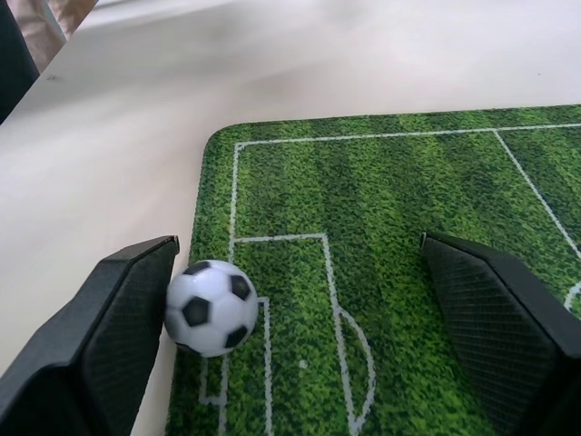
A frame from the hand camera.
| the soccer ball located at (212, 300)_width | 2 centimeters. |
